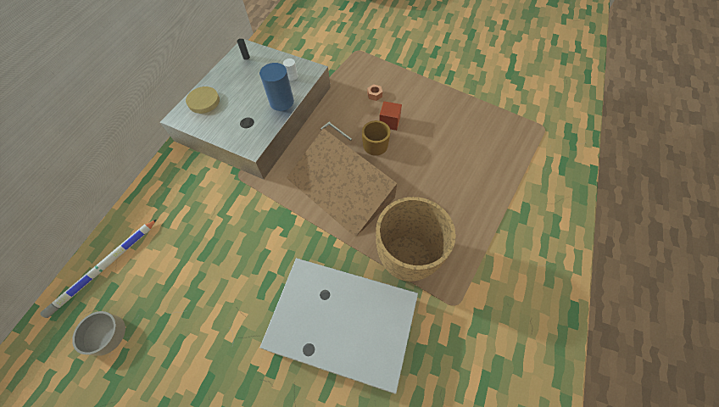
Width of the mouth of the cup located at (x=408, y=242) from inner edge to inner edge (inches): 2.5
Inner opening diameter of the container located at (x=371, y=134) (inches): 1.2
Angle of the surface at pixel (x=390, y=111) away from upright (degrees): 89
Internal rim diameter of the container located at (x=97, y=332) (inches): 1.4
